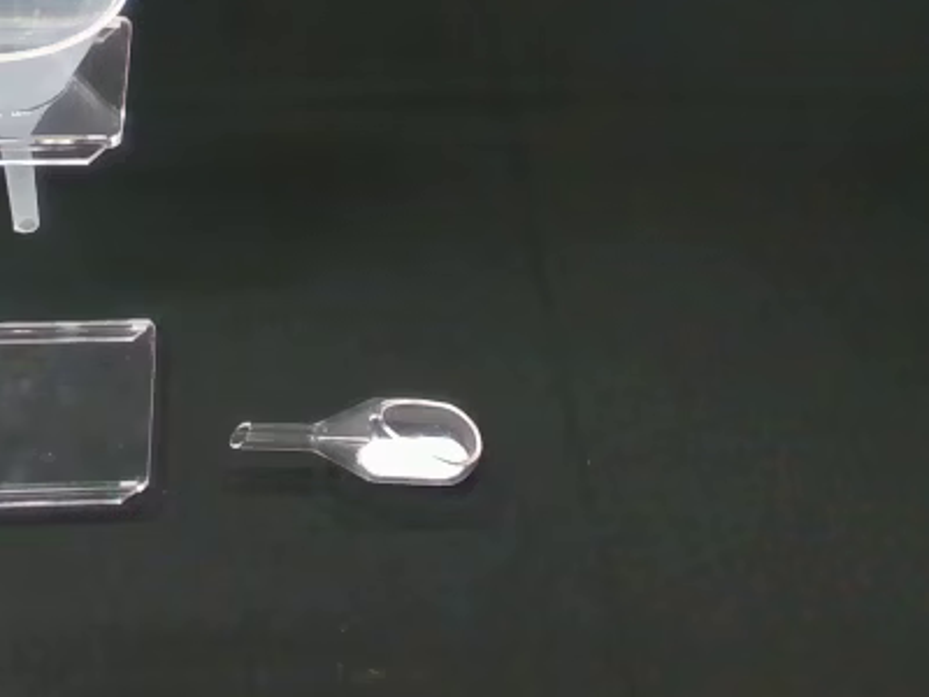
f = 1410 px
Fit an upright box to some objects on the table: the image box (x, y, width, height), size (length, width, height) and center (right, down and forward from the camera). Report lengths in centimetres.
1. clear plastic scoop: [230, 397, 253, 89]; [10.7, 2.8, 1.7]; [-4.7, 3.9, 62.0] cm

